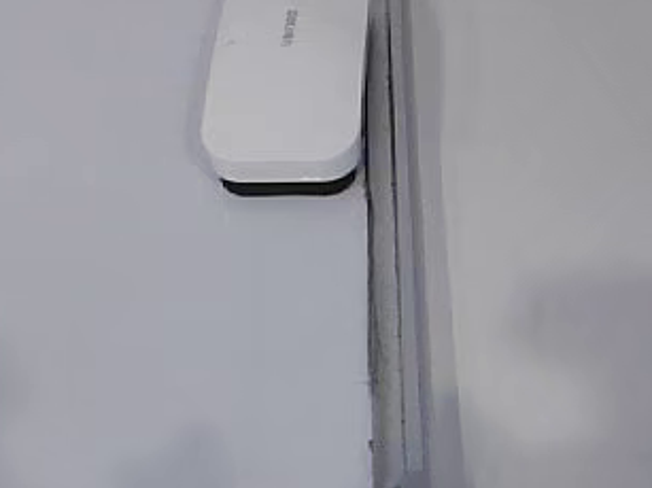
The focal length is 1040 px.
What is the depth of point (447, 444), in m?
0.342
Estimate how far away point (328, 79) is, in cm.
41.8
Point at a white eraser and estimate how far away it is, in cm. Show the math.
Position in the image: (289, 54)
Edge pixels: (210, 67), (365, 77)
Apparent span = √((365 - 210)² + (77 - 67)²) = 155 px
Actual span ≈ 6.6 cm
Depth = focal length · actual span / apparent span = 1040 · 6.6 / 155 = 44.3 cm
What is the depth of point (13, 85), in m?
0.450
